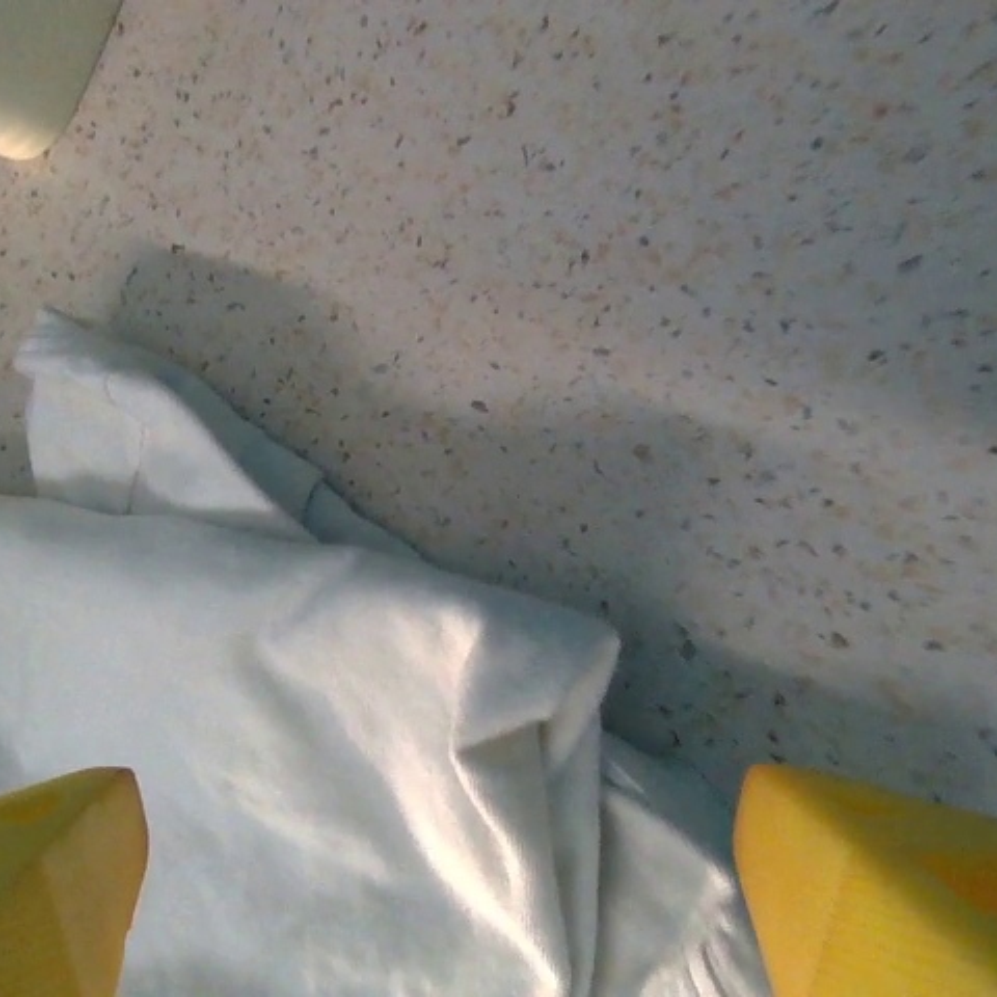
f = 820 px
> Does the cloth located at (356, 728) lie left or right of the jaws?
Left.
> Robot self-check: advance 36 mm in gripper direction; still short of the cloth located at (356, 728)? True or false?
True.
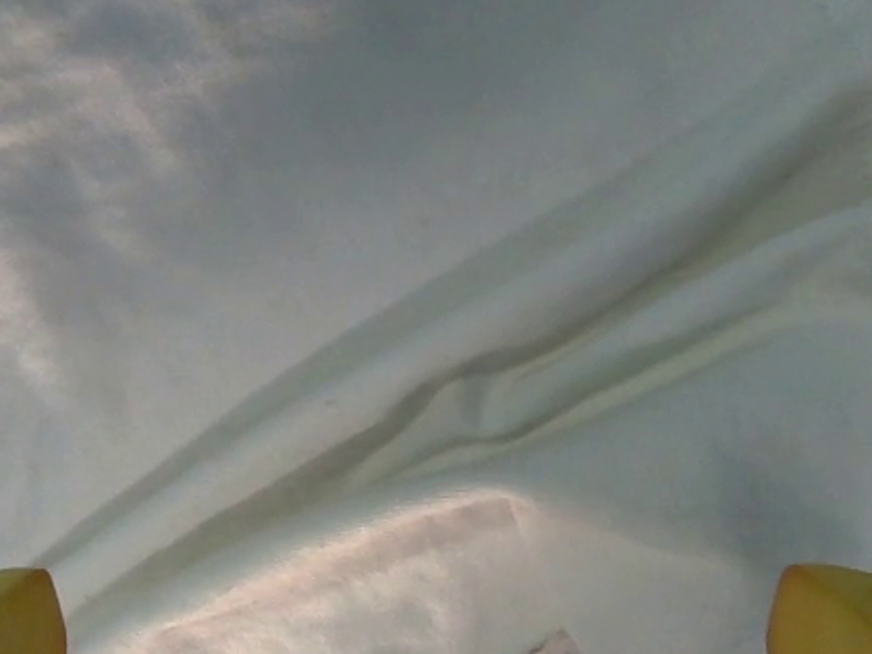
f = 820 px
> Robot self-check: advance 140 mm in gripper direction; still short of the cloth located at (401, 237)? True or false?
False.
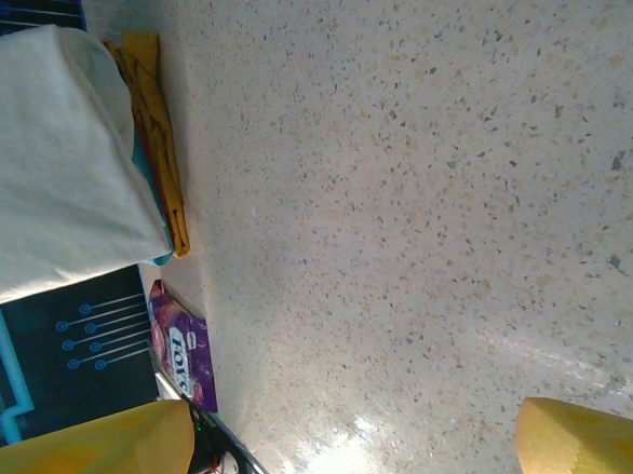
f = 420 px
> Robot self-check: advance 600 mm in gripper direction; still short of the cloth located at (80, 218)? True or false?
False.
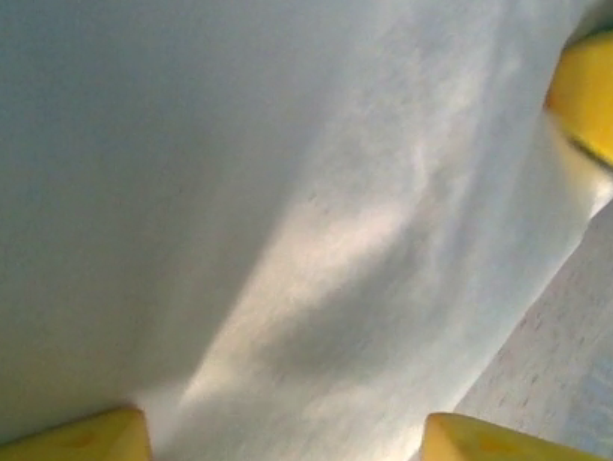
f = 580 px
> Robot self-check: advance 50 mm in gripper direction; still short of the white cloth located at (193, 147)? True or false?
False.
